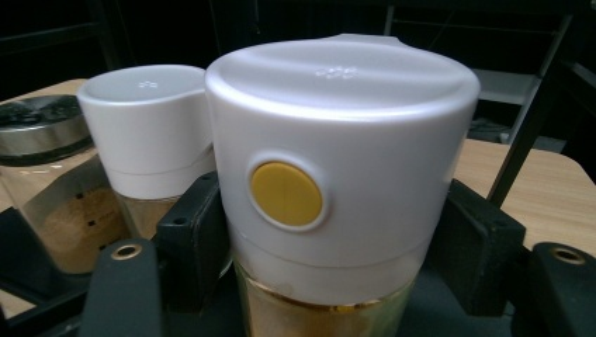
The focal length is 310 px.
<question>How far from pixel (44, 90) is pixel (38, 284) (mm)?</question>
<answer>They're about 421 mm apart.</answer>
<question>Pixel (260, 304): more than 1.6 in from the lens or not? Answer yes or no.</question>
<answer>yes</answer>
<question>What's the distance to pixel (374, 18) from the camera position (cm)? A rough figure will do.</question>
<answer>Close to 172 cm.</answer>
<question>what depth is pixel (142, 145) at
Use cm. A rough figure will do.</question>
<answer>Depth: 12 cm.</answer>
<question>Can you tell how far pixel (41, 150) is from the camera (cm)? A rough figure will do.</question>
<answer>Its depth is about 14 cm.</answer>
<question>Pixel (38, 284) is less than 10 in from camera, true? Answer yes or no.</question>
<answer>yes</answer>
